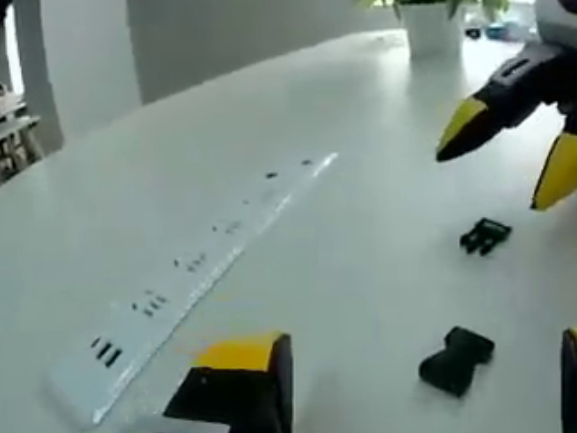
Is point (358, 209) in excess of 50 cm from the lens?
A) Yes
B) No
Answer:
B)
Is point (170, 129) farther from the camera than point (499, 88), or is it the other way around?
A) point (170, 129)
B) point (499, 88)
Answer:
A)
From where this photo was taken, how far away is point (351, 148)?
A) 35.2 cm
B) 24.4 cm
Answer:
A)
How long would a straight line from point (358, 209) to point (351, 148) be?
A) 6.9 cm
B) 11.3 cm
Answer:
B)
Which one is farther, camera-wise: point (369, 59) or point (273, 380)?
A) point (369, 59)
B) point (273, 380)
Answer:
A)
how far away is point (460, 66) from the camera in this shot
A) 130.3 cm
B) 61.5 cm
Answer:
B)
